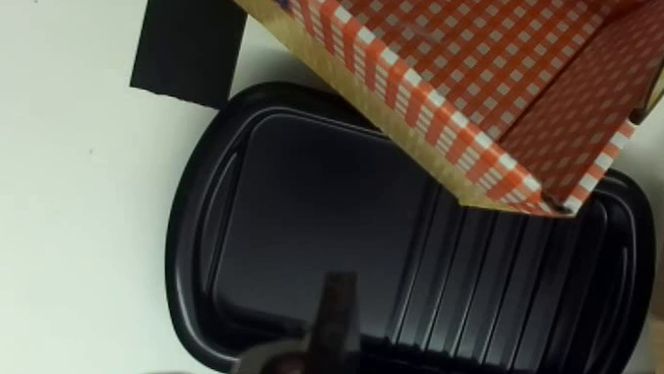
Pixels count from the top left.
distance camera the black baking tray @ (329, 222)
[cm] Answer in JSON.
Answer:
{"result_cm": 40.0}
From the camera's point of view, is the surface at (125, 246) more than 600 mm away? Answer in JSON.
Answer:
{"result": false}
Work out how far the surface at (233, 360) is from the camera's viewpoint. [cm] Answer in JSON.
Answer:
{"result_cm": 38.2}
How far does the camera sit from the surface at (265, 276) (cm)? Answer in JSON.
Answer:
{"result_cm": 40.4}
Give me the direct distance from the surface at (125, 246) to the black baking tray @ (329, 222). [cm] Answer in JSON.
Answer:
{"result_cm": 11.0}
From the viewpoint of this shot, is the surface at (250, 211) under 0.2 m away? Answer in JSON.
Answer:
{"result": false}
